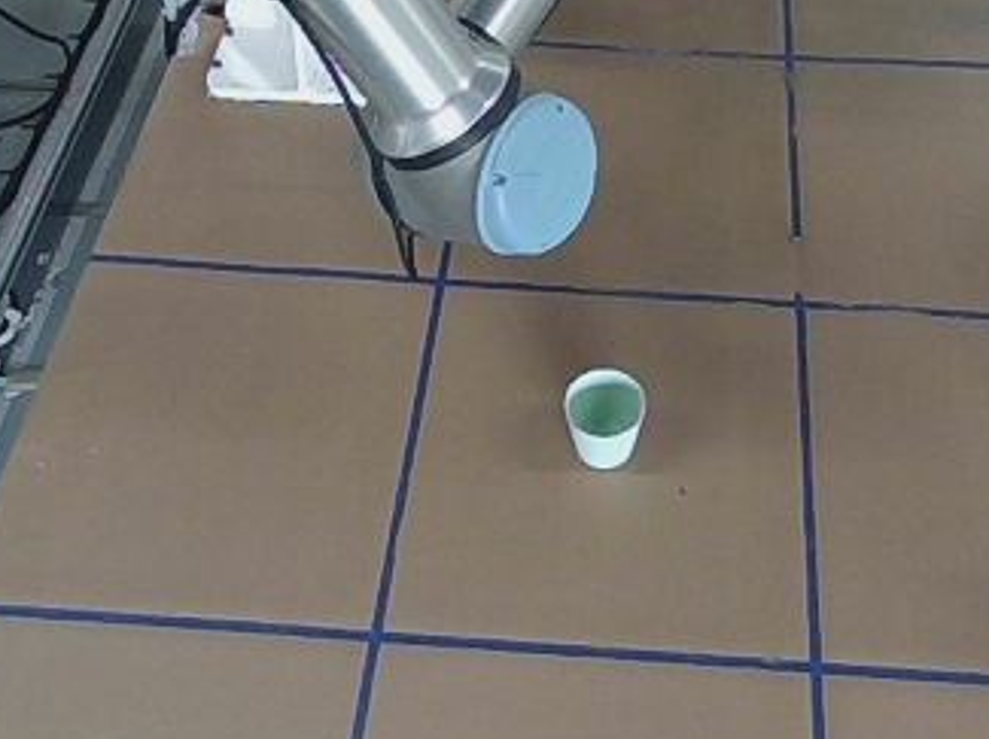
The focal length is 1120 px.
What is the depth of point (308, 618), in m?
1.030
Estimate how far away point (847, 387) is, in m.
1.178
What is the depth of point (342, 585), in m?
1.050
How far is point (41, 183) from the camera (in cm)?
231.7
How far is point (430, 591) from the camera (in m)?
1.047
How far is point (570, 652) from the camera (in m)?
1.014
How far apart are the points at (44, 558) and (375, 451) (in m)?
0.322
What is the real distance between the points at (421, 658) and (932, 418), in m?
0.561
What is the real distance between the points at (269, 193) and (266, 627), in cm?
53.4
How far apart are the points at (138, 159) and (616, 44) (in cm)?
61.5
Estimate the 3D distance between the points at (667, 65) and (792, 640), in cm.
76.3
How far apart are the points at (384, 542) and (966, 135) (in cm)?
85.7
